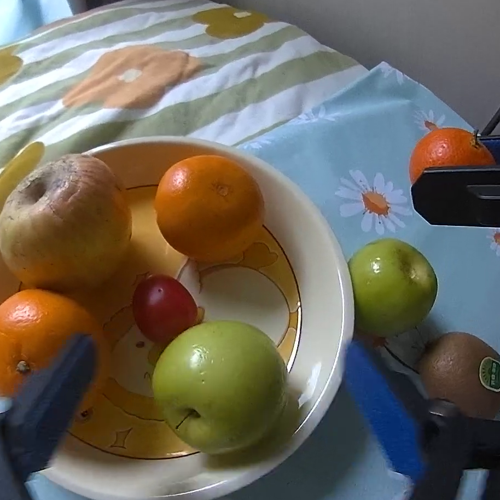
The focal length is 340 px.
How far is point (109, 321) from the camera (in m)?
0.17
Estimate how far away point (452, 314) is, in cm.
18.0
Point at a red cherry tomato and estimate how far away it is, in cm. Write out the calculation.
Pixel: (163, 307)
Endpoints: (136, 325), (187, 289)
Span in the image = √((187 - 136)² + (325 - 289)²) = 62 px
Real span ≈ 2.9 cm
Depth = focal length × real span / span in the image = 340 × 2.9 / 62 = 15.9 cm
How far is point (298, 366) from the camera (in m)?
0.15
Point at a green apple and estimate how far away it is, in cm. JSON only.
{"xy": [221, 387], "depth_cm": 10.3}
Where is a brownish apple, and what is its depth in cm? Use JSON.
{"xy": [62, 222], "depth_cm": 13.0}
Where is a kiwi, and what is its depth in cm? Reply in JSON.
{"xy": [464, 372], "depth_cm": 12.9}
